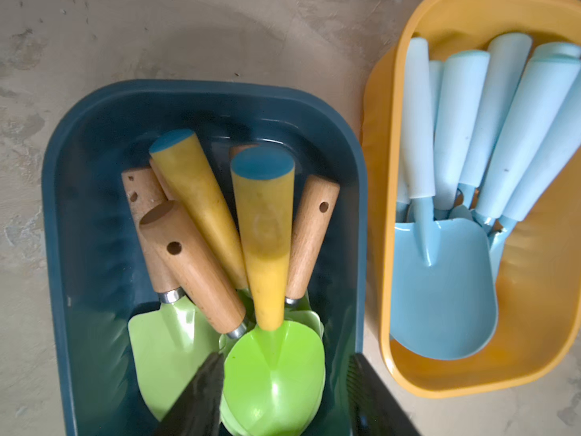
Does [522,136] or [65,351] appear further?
[522,136]

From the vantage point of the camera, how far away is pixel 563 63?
0.508 feet

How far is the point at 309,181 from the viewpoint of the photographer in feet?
0.541

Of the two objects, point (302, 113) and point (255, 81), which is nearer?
point (302, 113)

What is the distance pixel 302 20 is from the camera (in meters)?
0.191

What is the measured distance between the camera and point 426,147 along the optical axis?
177mm

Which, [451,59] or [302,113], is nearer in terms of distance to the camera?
[302,113]

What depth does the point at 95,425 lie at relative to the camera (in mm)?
152

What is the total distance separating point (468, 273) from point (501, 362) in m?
0.091

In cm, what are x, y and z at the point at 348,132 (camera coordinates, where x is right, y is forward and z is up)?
(3.0, 14.1, 4.2)

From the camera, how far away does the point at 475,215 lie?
20.4cm

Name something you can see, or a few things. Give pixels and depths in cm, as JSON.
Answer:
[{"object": "yellow box", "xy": [564, 252], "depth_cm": 20.1}, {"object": "dark teal box", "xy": [56, 230], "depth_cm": 12.4}]

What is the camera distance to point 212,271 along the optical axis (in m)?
0.144

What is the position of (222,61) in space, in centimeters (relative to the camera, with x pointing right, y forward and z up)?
(-4.7, 18.5, 10.2)

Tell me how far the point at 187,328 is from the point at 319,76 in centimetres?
19.7

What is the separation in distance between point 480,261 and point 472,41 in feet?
0.449

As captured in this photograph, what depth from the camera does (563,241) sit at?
20.2cm

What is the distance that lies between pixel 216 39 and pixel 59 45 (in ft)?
0.320
